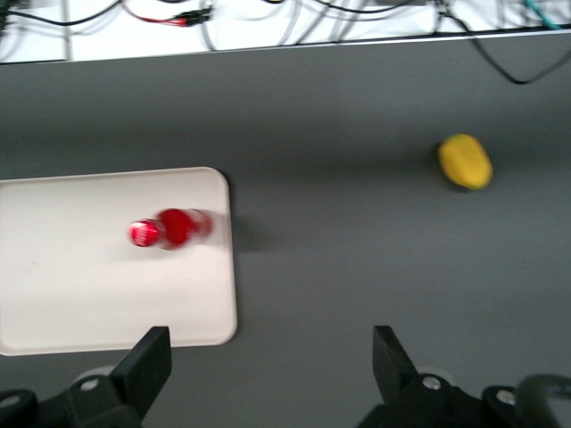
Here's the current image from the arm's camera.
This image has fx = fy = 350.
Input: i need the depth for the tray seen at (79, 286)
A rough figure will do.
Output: 52 centimeters
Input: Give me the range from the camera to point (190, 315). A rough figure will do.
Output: 52 centimeters
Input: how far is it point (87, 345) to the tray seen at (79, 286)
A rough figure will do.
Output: 9 centimeters
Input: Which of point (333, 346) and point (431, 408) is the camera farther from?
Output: point (333, 346)
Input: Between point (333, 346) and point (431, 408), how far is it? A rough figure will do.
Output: 47 centimeters
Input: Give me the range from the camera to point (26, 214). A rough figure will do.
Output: 52 centimeters
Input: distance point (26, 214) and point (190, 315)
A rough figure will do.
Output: 30 centimeters
